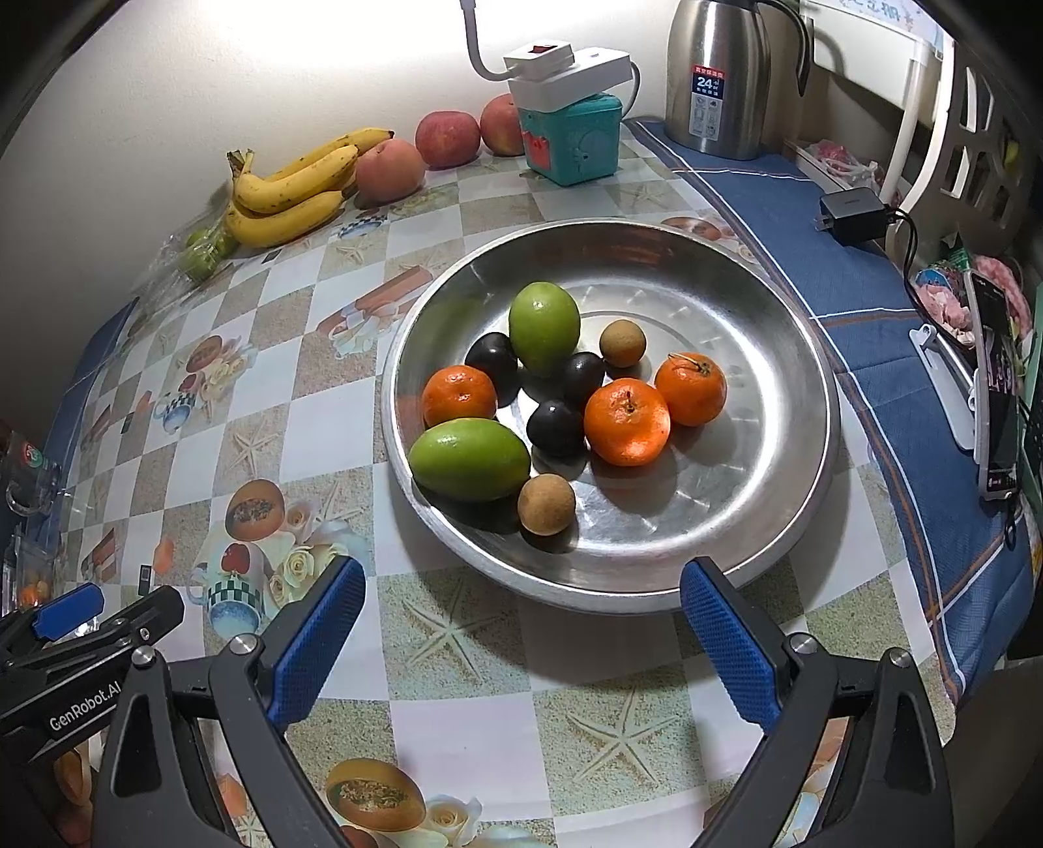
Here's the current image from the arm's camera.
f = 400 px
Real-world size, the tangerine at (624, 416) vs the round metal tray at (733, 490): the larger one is the round metal tray.
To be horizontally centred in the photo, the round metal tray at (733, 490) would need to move left.
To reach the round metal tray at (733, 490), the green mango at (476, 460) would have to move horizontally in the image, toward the right.
